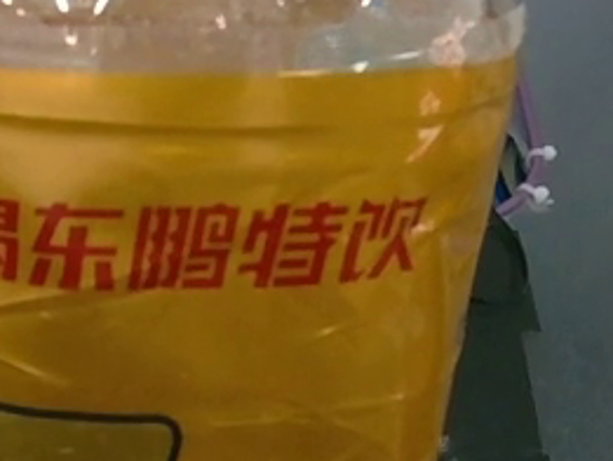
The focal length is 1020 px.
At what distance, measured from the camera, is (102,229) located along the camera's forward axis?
6.6 centimetres

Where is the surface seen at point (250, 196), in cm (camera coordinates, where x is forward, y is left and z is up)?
(6.8, 0.4, 0.2)

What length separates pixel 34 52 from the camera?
65 millimetres

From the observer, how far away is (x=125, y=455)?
0.070 meters

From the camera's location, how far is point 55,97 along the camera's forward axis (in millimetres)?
64

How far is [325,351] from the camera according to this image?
0.073m

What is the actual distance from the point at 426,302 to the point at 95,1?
1.28 inches

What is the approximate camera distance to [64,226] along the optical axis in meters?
0.066

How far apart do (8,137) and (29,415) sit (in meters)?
0.019

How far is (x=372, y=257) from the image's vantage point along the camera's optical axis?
0.074 metres

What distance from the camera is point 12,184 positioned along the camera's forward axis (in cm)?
6.5

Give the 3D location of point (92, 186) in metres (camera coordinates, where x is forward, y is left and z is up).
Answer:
(0.065, 0.014, 0.003)

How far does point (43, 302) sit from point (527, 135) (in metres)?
0.564

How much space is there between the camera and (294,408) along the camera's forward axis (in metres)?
0.073

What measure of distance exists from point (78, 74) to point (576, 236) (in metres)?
0.532

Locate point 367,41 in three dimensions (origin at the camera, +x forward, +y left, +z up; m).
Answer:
(0.072, -0.004, 0.013)
